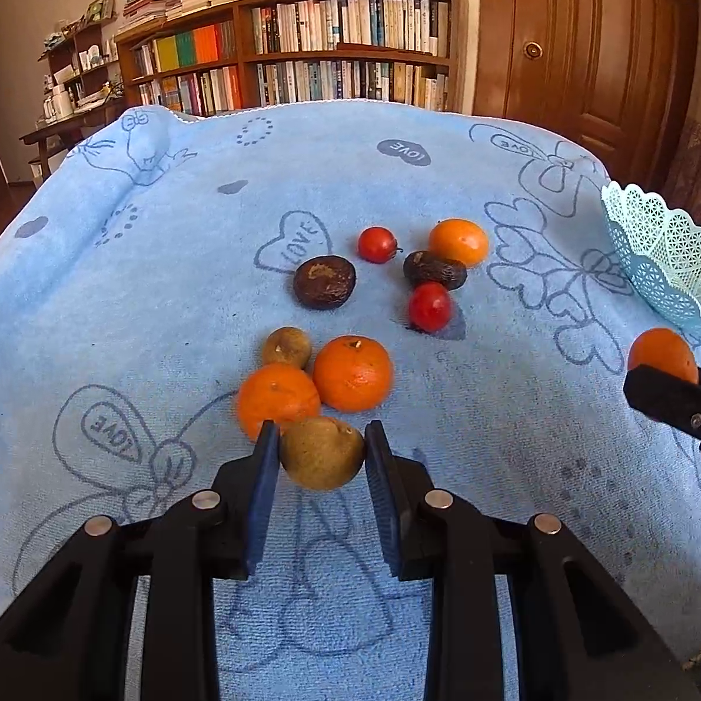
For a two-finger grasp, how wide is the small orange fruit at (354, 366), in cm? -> 3.8
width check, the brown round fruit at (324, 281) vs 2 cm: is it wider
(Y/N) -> Y
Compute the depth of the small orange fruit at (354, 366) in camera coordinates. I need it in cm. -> 16.3
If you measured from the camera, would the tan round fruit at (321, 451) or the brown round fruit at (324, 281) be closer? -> tan round fruit
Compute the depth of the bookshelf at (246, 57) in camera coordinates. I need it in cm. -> 107.5
